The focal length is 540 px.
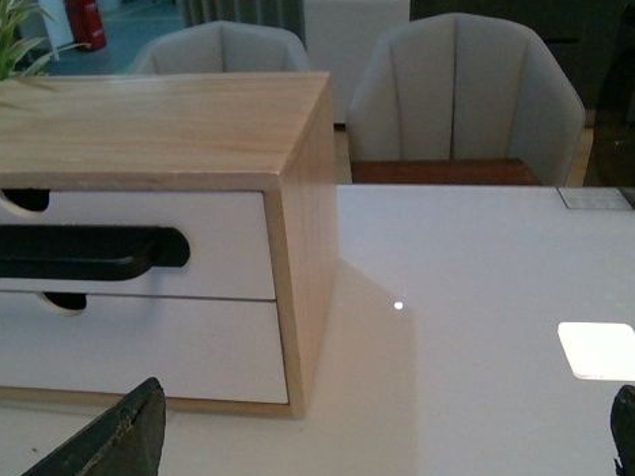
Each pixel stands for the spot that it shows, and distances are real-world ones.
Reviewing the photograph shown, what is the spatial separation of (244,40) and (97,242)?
0.972m

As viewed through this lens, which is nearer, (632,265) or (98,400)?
(98,400)

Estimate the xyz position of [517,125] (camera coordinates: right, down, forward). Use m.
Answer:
(0.429, -0.240, 1.161)

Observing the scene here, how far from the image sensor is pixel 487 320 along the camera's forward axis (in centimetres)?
54.4

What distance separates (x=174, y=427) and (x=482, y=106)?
98.8 cm

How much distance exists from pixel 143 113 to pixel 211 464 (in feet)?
0.930

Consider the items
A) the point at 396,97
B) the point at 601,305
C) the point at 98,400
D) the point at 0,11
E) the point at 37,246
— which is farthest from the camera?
the point at 396,97

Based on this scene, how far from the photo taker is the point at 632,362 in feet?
1.578

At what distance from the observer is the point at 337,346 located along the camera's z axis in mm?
519

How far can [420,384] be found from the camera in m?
0.469

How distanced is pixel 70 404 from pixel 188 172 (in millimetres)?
258

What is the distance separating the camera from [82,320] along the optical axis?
15.88 inches

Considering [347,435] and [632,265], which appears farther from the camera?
[632,265]

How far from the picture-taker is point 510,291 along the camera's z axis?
588mm

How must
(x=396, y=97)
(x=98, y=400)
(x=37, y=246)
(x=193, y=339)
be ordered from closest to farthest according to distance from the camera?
(x=37, y=246), (x=193, y=339), (x=98, y=400), (x=396, y=97)

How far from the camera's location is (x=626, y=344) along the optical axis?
1.652 ft

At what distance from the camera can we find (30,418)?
450 mm

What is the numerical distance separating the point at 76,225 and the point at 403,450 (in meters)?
0.287

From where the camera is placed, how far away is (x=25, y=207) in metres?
0.374

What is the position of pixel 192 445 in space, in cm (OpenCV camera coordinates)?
(-9.8, 16.2, 41.6)

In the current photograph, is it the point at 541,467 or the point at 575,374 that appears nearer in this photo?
the point at 541,467

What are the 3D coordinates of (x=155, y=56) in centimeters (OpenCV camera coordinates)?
(-35.1, -39.3, 122.3)

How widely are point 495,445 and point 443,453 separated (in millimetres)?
42
